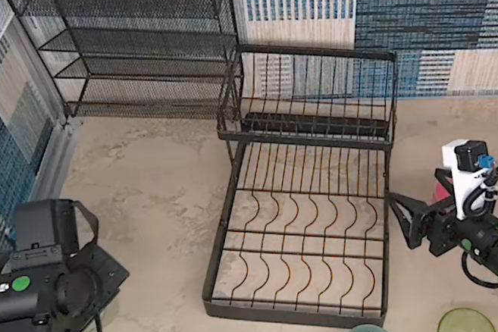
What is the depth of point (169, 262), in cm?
99.8
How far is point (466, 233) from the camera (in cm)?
69.7
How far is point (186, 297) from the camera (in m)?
0.961
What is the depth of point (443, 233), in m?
0.706
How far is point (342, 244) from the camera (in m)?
0.991
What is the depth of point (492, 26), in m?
1.149
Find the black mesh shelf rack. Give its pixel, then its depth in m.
(126, 30), 1.128 m
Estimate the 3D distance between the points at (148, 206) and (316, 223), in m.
0.318
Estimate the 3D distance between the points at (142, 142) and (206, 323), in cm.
43.8
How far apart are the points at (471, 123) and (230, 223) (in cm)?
54.9
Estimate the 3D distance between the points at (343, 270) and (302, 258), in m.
0.072
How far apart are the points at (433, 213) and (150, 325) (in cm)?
50.9
